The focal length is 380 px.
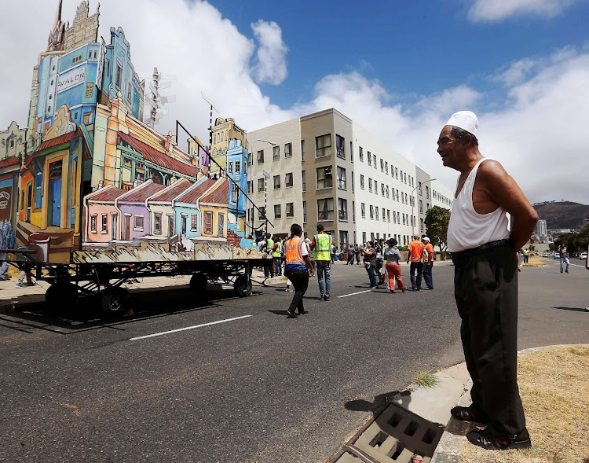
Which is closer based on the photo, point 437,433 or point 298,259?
point 437,433

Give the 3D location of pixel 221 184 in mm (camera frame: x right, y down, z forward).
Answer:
(-1693, -1098, 8859)

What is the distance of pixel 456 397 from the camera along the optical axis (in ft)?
10.8

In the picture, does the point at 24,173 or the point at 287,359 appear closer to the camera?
the point at 287,359

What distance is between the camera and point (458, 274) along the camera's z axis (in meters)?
2.58

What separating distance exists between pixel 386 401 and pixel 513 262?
1.68 metres

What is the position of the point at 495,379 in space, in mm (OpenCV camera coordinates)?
(1221, 895, 2305)

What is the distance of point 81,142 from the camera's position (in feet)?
20.2

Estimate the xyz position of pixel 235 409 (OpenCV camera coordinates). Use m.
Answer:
(-0.49, 1.48, 3.16)

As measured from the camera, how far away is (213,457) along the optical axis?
245 cm

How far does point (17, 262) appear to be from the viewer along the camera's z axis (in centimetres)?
701

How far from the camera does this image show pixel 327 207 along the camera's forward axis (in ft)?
130

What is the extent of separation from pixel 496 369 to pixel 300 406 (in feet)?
5.39

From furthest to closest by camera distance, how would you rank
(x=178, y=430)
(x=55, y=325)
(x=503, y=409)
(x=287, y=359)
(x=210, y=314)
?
(x=210, y=314) → (x=55, y=325) → (x=287, y=359) → (x=178, y=430) → (x=503, y=409)

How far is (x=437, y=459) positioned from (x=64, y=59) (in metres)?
7.67

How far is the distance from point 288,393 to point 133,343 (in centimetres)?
291

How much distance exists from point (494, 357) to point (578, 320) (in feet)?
21.1

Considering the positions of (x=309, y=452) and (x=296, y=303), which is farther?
(x=296, y=303)

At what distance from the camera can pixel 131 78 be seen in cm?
705

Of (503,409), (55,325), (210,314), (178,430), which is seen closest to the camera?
(503,409)

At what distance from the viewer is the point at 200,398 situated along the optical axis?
3400mm

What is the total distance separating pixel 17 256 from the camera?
6812 millimetres

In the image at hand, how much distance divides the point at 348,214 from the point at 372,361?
36852 millimetres
